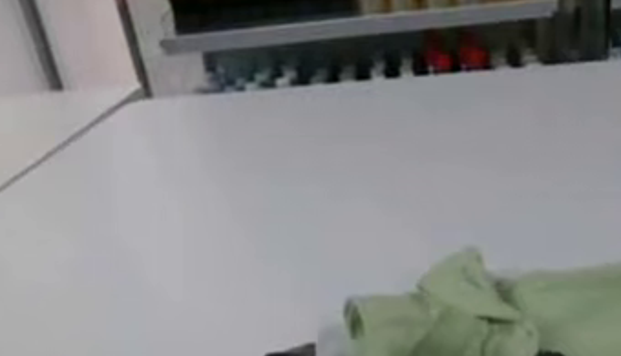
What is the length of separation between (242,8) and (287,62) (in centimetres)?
26.4

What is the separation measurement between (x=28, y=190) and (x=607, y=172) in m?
0.40

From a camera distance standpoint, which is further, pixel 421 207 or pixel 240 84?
pixel 240 84

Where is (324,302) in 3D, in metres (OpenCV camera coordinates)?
(0.007, 0.057, 0.276)

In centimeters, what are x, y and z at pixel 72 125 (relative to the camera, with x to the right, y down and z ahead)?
(-22.4, -4.9, 60.4)

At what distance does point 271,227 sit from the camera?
13.80 inches

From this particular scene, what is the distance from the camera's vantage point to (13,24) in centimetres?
223.1

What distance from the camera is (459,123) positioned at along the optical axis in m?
0.46

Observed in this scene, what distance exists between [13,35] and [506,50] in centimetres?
169.8

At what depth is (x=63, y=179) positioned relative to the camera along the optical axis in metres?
0.47

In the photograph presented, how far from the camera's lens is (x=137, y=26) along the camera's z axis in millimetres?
1496

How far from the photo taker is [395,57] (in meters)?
1.60

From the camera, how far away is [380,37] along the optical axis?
5.296 feet

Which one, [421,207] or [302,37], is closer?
[421,207]

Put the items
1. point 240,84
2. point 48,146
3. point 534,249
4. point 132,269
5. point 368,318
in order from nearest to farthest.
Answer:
point 368,318 → point 534,249 → point 132,269 → point 48,146 → point 240,84

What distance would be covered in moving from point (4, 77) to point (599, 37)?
2.02 m

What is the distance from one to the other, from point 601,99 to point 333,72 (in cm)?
117.3

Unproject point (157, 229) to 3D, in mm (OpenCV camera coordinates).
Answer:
(-90, 31, 370)

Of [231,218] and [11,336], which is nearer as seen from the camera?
[11,336]

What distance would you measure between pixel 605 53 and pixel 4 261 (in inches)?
47.82

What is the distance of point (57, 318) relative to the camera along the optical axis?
0.30m

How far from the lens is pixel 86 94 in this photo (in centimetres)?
71.6

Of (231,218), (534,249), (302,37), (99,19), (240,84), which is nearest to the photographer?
(534,249)
